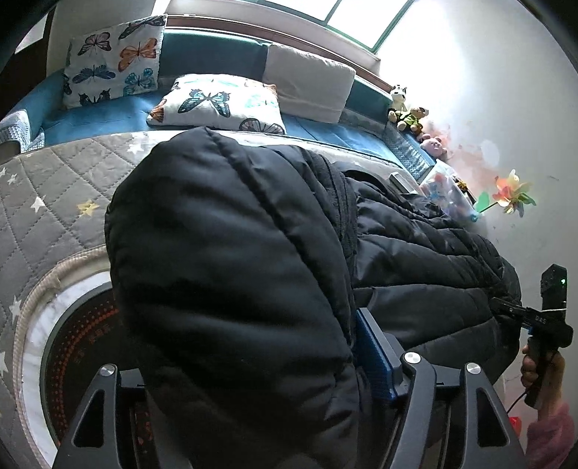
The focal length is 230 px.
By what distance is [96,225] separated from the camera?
14.1cm

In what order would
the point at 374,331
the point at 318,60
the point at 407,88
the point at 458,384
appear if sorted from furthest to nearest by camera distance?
the point at 407,88 > the point at 318,60 > the point at 374,331 > the point at 458,384

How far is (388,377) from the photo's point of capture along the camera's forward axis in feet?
0.205

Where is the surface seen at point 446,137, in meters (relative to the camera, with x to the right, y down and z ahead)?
(1.039, -0.669, 1.147)

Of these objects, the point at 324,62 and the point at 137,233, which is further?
the point at 324,62

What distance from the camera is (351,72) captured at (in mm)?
1040

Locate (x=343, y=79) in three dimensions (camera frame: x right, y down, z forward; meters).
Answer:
(0.306, -0.886, 1.049)

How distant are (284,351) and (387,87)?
6.524 feet

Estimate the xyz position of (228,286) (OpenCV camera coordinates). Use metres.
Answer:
(-0.017, 0.014, 0.061)

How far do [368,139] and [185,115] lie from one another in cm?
119.5

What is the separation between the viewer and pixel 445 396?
5.1 cm

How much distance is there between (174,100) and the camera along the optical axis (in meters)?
0.632

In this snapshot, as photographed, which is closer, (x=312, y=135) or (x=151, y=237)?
(x=151, y=237)

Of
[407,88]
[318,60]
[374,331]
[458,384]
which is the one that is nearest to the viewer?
[458,384]

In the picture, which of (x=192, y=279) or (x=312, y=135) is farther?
(x=312, y=135)

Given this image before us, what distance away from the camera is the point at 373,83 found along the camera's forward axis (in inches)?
54.97

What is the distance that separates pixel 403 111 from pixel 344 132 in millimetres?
621

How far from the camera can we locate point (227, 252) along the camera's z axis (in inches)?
2.56

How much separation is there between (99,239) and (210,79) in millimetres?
959

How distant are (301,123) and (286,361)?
1.214 m

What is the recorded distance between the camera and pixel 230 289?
0.061m

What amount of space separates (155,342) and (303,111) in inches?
51.45

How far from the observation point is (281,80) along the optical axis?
96.1cm
